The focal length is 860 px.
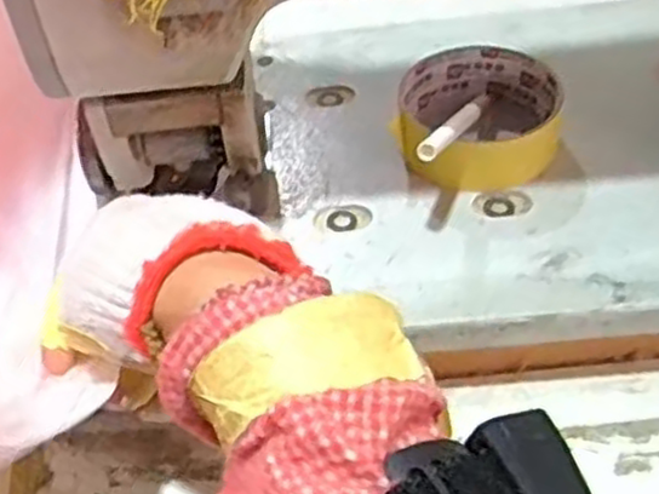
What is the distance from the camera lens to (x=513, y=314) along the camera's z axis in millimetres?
368

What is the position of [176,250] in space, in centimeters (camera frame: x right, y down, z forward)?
(-4.8, 0.1, 26.8)

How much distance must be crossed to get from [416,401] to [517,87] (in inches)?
10.79

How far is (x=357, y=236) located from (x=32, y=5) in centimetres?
17.6

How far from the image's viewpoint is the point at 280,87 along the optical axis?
49.3 centimetres

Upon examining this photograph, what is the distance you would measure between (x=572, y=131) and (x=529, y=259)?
0.15 m

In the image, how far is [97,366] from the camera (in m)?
0.33

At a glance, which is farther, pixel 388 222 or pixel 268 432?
pixel 388 222

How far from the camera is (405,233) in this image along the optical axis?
0.41 m

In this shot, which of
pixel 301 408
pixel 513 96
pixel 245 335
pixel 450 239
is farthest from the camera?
pixel 513 96

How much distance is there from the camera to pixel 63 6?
1.046ft

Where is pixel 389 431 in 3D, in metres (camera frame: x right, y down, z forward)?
(0.015, 0.047, 0.222)

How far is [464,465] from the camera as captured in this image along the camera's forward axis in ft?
0.73

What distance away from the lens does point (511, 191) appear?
422 mm

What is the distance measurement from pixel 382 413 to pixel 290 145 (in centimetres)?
25.4

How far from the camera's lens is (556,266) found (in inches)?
15.10

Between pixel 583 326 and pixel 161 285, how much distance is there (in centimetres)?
19.1

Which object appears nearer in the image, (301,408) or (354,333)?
(301,408)

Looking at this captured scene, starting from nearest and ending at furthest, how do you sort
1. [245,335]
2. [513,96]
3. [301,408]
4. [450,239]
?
[301,408]
[245,335]
[450,239]
[513,96]

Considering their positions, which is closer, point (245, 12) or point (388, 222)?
point (245, 12)

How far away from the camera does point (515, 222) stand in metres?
0.41

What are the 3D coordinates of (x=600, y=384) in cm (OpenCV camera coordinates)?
(12.4, 6.3, 40.4)

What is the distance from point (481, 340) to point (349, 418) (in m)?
0.16
